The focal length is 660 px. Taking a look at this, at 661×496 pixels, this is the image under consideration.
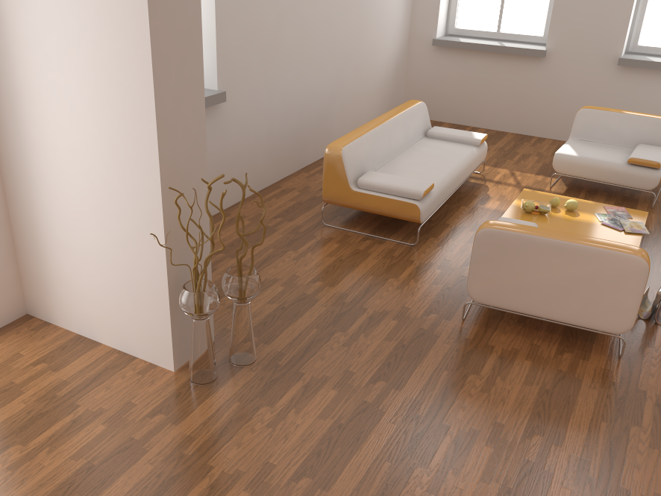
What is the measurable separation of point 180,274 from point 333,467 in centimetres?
120

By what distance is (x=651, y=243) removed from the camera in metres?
5.26

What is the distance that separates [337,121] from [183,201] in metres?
4.11

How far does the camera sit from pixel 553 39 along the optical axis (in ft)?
24.8

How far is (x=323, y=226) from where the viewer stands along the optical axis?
5.29m

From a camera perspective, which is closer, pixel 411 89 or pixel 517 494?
pixel 517 494

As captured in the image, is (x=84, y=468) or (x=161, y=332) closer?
(x=84, y=468)

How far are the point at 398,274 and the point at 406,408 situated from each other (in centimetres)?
144

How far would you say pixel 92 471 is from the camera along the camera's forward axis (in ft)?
9.13

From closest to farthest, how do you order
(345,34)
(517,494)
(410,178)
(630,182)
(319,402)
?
1. (517,494)
2. (319,402)
3. (410,178)
4. (630,182)
5. (345,34)

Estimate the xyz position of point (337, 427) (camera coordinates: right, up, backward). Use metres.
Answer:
(0.03, -0.85, -3.12)

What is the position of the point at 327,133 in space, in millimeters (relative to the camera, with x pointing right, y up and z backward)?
(-29, 1190, -6921)

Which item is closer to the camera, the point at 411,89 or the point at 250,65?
the point at 250,65

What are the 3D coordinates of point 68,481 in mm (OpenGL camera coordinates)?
(-1099, -978, -2726)

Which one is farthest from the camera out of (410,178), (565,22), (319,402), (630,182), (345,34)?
(565,22)

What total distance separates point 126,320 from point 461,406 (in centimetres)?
179

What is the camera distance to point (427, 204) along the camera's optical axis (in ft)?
16.4

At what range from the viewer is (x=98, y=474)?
277 centimetres

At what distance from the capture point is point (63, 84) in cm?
307

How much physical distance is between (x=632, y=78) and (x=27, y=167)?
253 inches

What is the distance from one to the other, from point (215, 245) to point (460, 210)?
2.16m

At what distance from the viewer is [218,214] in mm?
5420

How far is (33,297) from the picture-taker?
381 centimetres
